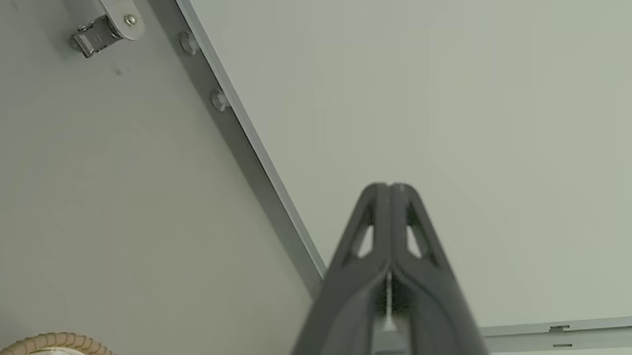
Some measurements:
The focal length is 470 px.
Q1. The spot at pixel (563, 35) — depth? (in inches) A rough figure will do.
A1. 20

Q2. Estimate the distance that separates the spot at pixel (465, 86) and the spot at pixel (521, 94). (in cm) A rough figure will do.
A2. 7

